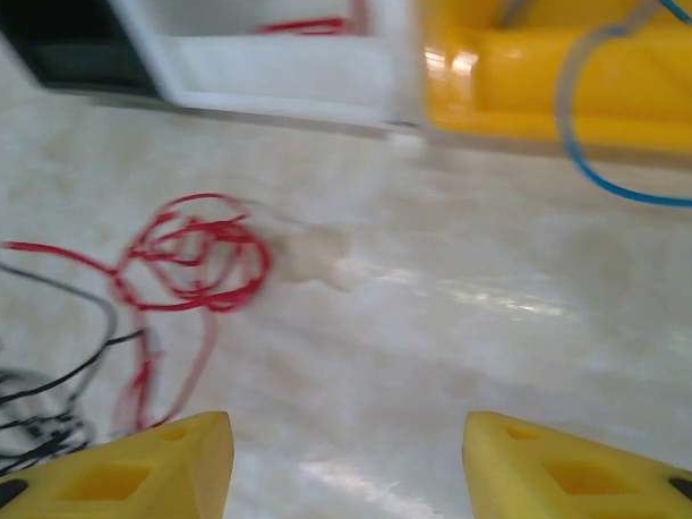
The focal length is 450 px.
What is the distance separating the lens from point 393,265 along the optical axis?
0.171 metres

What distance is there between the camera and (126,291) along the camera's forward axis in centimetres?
24.9

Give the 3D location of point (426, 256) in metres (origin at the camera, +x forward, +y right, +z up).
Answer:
(0.164, 0.030, 0.001)

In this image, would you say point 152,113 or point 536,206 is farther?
point 152,113

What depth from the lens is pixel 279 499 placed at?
0.188 meters

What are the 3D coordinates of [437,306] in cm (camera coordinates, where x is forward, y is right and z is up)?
(16.1, 3.3, -1.7)

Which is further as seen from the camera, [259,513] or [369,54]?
[259,513]

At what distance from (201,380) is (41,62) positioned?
0.191 metres

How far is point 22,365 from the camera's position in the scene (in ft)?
0.983

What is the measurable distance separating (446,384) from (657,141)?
0.318 feet

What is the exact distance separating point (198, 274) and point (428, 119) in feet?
0.463

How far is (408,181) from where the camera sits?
0.170m

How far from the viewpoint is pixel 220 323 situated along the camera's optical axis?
8.36 inches

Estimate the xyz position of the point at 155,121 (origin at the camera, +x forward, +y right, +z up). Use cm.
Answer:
(24.8, -10.6, 7.7)

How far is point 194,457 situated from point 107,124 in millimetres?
260

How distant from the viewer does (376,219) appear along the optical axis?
0.576 ft

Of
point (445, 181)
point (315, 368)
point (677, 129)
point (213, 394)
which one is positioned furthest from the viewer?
point (213, 394)

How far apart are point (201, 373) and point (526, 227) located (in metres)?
0.162

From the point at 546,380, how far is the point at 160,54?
0.610 ft

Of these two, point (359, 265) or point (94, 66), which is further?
point (94, 66)

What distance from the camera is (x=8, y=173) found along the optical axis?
1.075 feet

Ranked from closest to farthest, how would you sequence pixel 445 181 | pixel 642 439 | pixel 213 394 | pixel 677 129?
pixel 677 129 → pixel 642 439 → pixel 445 181 → pixel 213 394

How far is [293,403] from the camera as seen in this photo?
0.618 feet
